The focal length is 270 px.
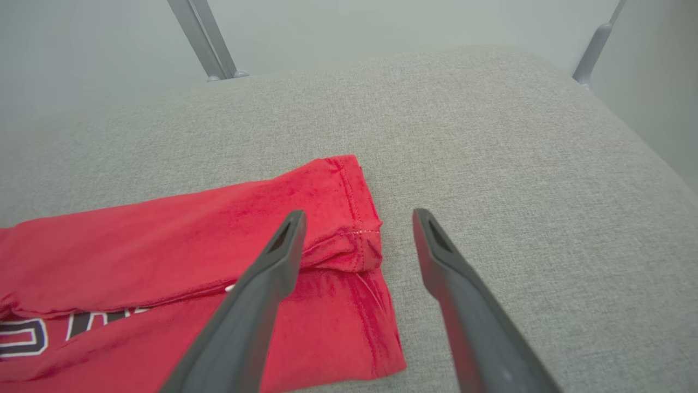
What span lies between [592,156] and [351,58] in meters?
0.57

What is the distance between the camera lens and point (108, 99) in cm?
68.5

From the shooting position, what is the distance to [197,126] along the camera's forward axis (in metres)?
0.30

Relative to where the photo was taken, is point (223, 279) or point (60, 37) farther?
point (60, 37)

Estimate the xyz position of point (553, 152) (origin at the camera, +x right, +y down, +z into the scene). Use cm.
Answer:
(18.2, -3.9, 23.4)

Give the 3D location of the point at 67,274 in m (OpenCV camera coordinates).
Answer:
(-0.211, 0.058, 0.192)

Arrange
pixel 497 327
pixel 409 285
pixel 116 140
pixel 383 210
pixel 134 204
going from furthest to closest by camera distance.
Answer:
pixel 116 140 > pixel 134 204 > pixel 383 210 > pixel 409 285 > pixel 497 327

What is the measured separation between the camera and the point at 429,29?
63.2 centimetres

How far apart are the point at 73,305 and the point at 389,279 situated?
21.9 cm

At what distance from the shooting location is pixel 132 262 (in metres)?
0.19

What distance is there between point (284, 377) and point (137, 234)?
159mm

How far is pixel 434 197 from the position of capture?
0.21 meters

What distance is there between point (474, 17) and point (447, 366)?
74.0 centimetres

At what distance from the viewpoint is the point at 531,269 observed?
17.5cm

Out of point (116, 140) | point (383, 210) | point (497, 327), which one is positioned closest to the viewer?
point (497, 327)

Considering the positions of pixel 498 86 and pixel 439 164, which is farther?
pixel 498 86

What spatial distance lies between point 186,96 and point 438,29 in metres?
0.58

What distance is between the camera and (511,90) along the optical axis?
295mm

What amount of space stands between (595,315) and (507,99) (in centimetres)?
21.9

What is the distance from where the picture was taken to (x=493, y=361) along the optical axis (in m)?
0.06

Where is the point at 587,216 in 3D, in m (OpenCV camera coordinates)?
(0.177, 0.015, 0.194)

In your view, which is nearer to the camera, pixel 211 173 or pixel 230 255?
pixel 230 255

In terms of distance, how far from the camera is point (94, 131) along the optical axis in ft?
1.06
